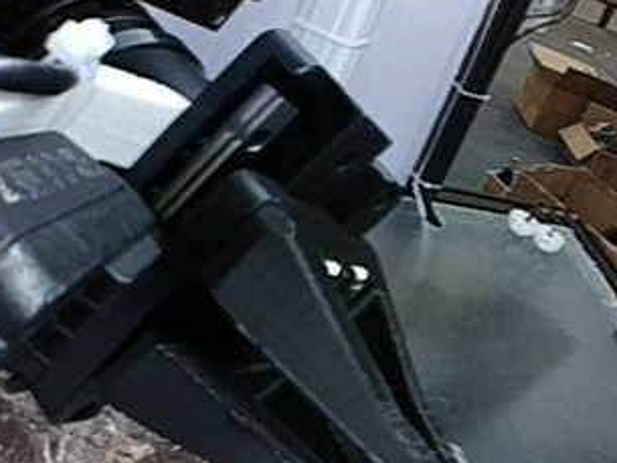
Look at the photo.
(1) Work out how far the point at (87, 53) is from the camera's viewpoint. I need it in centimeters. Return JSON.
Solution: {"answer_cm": 15.7}
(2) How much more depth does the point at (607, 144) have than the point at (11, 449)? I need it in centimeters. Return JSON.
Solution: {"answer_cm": 282.6}
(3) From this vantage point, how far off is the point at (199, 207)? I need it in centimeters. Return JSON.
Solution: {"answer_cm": 13.9}
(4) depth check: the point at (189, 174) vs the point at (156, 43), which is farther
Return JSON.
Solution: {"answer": "point at (156, 43)"}
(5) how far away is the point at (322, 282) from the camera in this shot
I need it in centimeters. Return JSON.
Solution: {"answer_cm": 13.5}
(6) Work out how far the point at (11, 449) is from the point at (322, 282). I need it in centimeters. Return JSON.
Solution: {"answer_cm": 36.1}
